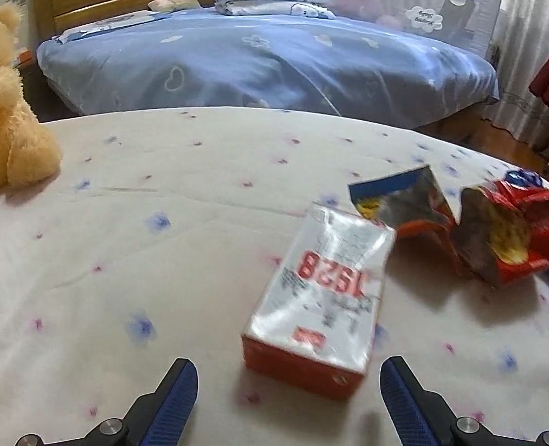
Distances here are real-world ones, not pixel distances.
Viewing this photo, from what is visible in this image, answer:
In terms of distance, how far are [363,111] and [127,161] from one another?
469mm

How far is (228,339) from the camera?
0.454 feet

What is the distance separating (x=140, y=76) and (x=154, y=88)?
48 mm

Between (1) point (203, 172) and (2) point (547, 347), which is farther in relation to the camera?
(1) point (203, 172)

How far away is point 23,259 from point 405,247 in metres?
0.257

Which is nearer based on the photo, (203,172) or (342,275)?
(342,275)

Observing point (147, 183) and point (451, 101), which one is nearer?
point (147, 183)

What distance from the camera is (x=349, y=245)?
0.147 m

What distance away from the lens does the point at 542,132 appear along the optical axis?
1.718 m

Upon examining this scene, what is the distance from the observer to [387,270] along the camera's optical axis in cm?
17.3

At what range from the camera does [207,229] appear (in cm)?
19.2

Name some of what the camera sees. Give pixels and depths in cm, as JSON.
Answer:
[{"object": "torn red snack bag", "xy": [501, 242], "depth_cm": 15.3}, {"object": "blue bed", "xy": [274, 56], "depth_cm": 43.7}, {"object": "flowered bed cover", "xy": [130, 247], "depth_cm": 18.0}]

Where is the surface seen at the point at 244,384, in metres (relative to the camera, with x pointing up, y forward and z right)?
(-0.068, 0.122, -0.013)

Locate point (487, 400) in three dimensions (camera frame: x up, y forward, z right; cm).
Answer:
(-8.2, 11.2, 10.5)

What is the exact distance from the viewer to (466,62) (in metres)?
1.028

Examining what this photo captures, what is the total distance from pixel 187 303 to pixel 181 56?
0.396 metres

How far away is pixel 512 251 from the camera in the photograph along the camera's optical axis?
0.153m

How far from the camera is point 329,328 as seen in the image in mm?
113
